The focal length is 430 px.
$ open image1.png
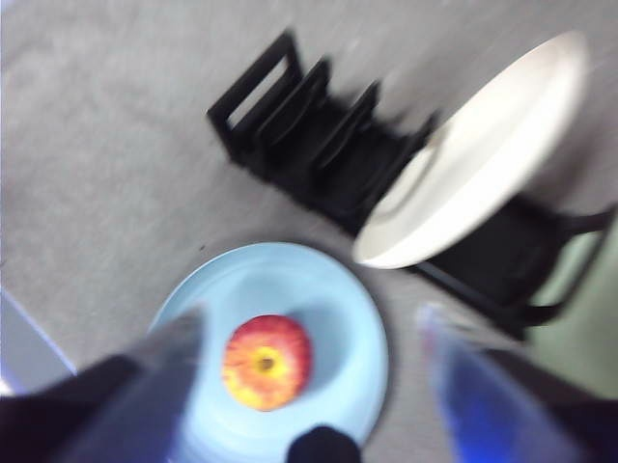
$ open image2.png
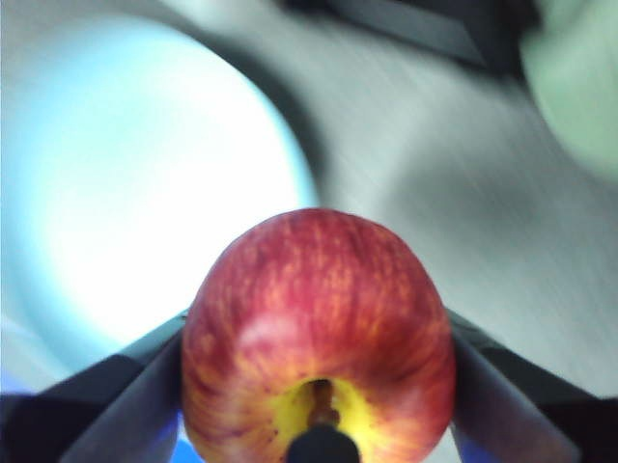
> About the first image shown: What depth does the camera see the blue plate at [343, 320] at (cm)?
37.7
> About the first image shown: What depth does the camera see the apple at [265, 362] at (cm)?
31.1
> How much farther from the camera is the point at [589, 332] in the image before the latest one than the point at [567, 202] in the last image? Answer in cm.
10.8
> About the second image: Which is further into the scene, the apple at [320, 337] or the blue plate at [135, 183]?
blue plate
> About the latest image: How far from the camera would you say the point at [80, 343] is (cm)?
26.1
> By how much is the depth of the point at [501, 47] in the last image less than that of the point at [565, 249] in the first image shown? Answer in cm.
16.6
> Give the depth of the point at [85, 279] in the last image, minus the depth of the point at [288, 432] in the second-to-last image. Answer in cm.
-8.2
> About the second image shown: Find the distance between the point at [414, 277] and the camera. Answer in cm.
9.6
